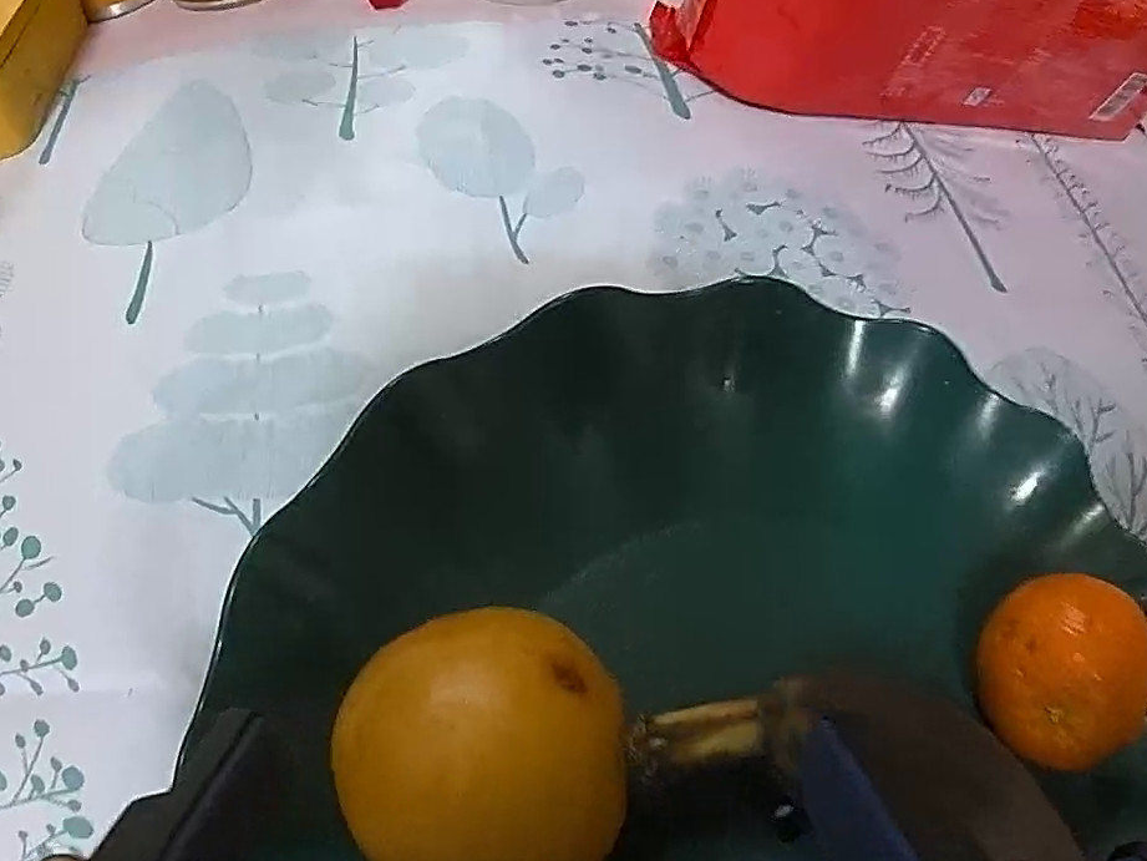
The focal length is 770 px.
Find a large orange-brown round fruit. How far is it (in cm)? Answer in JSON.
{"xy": [477, 763], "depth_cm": 10.7}
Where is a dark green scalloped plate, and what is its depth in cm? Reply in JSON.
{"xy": [740, 481], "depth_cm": 17.4}
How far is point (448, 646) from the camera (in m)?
0.116
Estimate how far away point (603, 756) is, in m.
0.115
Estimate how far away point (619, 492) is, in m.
0.168
